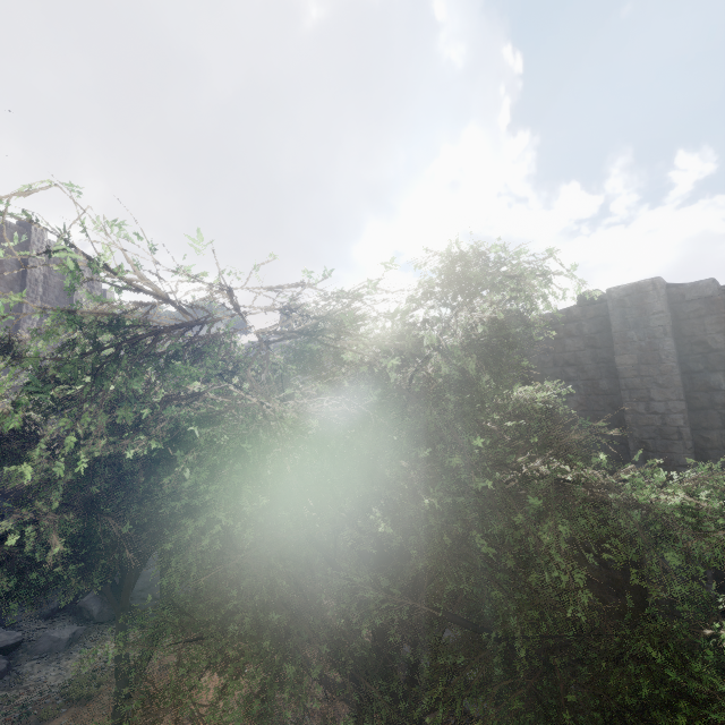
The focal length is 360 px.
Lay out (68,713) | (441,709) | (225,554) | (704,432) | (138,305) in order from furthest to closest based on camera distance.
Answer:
(68,713), (704,432), (225,554), (441,709), (138,305)

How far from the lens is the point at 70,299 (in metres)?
30.6

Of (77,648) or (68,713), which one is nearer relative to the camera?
(68,713)

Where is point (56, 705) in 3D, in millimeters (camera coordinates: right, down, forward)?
(-8975, 10037, 10617)

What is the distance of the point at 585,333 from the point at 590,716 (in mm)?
10100

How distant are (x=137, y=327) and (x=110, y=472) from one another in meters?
3.65

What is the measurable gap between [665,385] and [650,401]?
53cm

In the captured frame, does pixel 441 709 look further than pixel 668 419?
No

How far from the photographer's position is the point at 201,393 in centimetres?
233

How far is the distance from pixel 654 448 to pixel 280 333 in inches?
435

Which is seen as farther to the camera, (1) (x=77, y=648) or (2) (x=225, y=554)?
(1) (x=77, y=648)

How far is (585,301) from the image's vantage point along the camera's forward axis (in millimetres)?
11477

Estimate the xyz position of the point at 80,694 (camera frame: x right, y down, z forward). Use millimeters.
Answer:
(-8451, 9982, 10883)

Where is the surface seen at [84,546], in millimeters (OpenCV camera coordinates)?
(-6911, 4574, 9008)

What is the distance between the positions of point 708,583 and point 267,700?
399 inches

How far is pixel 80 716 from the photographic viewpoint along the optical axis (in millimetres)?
10289

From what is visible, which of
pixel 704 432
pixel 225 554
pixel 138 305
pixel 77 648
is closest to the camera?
pixel 138 305

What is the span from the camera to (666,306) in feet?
31.6

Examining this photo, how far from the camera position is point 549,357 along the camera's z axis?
12234mm

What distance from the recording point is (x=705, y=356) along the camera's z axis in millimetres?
9242

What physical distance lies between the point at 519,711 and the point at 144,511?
5.17 m

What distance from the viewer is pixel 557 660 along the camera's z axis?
14.3 feet

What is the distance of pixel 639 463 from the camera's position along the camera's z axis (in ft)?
32.0
